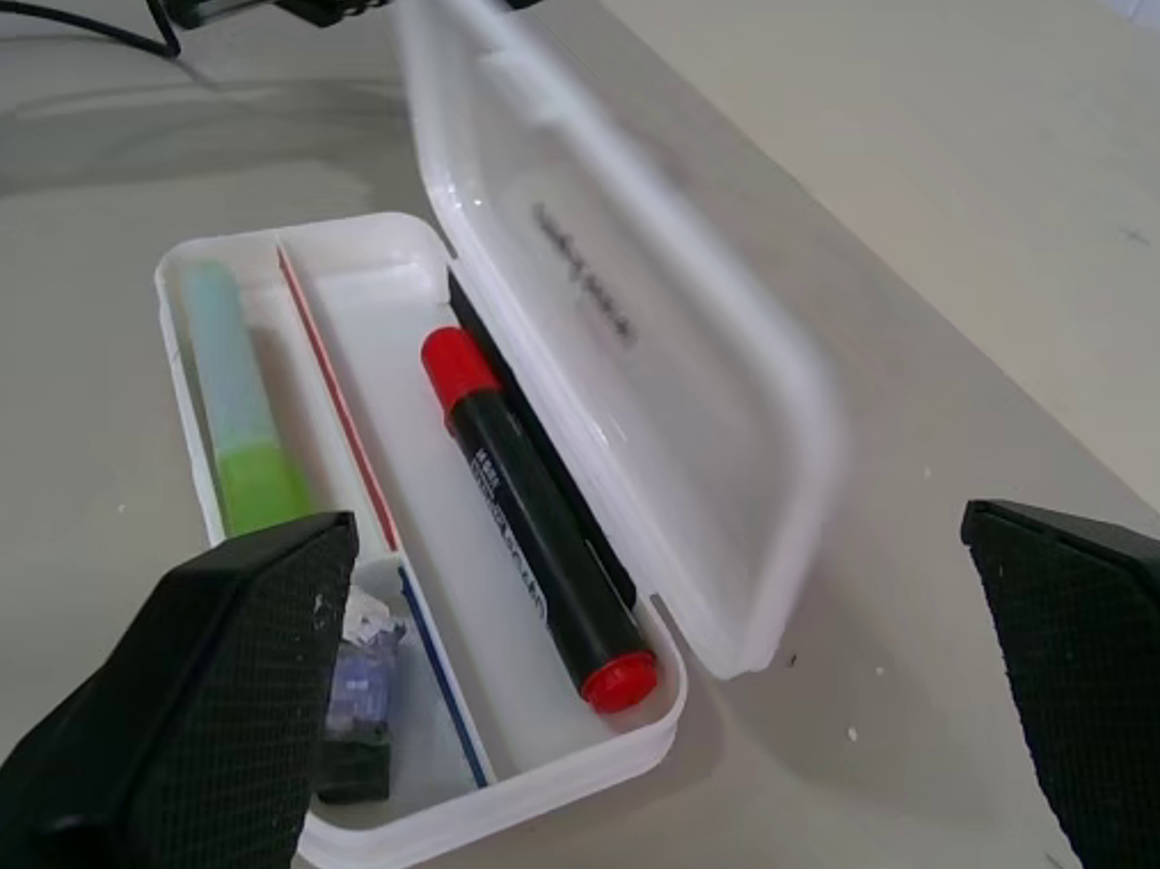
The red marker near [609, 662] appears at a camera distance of 188mm.
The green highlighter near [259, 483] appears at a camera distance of 205mm.
